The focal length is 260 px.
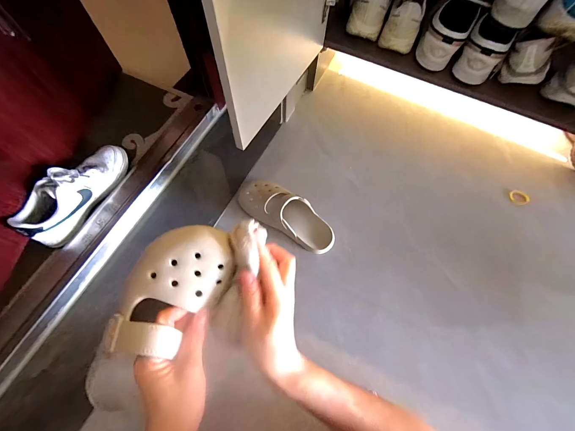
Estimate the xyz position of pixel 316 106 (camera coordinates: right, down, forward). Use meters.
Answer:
(0.092, -0.348, 0.817)

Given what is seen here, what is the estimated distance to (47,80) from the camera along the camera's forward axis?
21.85 inches

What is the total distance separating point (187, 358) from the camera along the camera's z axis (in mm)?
253

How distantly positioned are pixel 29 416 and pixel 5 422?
0.037m

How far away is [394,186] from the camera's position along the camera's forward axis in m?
0.720

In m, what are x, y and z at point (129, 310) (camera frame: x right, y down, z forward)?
(-0.165, 0.099, 0.265)

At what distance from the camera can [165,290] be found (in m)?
0.271

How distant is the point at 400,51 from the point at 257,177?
18.70 inches

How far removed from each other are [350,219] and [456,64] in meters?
0.452

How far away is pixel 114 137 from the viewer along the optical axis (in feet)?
2.502

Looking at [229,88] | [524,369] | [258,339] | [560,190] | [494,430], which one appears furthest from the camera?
[560,190]

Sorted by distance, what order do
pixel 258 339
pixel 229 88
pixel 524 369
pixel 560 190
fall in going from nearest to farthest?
pixel 258 339 → pixel 229 88 → pixel 524 369 → pixel 560 190

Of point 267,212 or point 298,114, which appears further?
point 298,114

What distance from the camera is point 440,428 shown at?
504 mm

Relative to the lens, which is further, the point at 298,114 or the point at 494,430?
the point at 298,114

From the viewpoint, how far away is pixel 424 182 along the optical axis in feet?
2.425

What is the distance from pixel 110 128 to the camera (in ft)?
2.446

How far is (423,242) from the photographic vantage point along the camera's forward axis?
2.123ft

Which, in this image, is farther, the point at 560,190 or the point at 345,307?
the point at 560,190

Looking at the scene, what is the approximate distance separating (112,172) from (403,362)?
0.805 m

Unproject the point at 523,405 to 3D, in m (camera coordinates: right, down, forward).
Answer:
(0.489, 0.395, 0.530)

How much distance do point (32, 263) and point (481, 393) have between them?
3.384 feet

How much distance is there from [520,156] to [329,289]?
707mm
